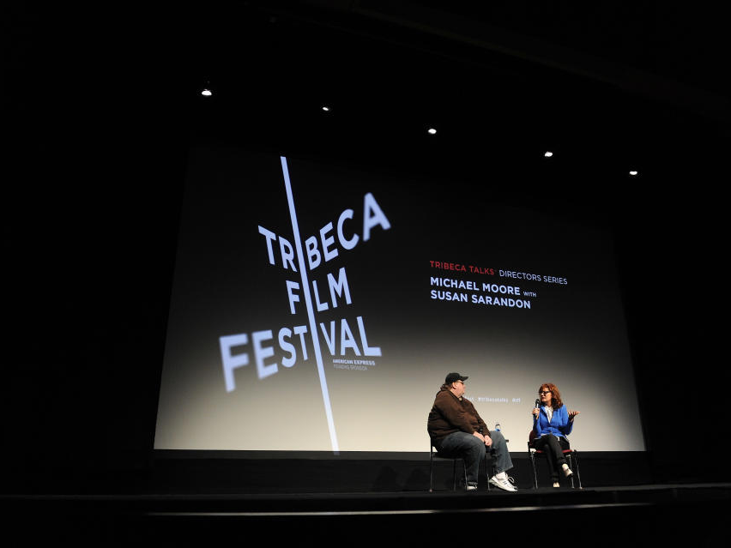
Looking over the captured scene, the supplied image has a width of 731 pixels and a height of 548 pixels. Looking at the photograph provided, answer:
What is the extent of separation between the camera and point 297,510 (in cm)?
63

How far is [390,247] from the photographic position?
16.1 ft

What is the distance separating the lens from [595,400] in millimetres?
5342

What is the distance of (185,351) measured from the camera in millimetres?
4064

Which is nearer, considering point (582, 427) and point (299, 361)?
point (299, 361)

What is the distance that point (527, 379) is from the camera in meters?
5.11

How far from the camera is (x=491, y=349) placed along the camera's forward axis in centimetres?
504

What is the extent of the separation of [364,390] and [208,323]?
55.0 inches

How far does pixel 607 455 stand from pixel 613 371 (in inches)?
34.3

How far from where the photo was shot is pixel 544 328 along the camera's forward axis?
5.30m

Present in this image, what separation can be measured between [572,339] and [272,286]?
3.12 meters

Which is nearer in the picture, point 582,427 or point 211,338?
point 211,338

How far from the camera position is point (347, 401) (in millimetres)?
4410

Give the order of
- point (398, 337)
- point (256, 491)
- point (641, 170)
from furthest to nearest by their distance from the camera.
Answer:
point (641, 170), point (398, 337), point (256, 491)

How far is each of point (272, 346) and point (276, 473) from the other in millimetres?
974

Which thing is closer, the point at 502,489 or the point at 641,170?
the point at 502,489

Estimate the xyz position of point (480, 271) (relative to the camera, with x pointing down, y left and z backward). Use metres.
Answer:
(-0.03, -1.14, -5.20)

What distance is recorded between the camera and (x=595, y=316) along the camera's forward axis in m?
5.60

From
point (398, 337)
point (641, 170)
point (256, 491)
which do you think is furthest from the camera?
point (641, 170)

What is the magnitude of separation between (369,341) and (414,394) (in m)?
0.62

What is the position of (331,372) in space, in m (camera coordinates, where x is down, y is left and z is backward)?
(0.82, 0.28, -4.41)

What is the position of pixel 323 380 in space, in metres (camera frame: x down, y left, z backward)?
(0.88, 0.34, -4.37)

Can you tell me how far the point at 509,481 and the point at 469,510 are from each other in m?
3.74
